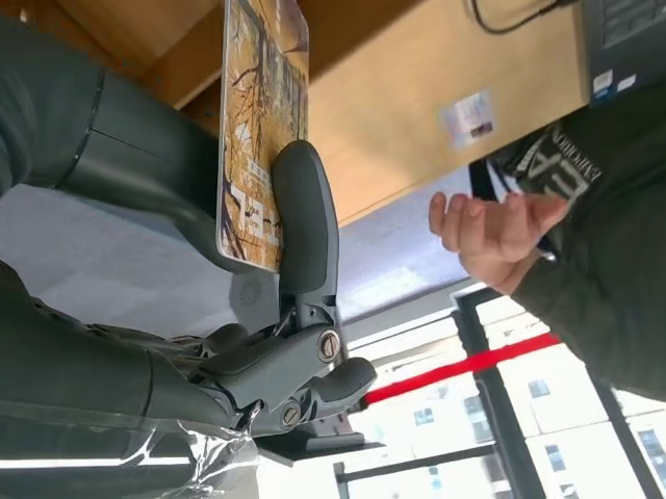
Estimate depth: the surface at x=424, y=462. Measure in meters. 3.349
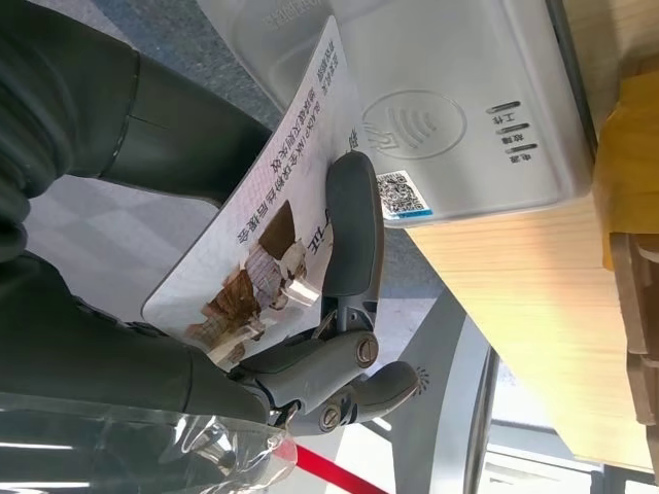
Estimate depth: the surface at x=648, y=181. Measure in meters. 0.103
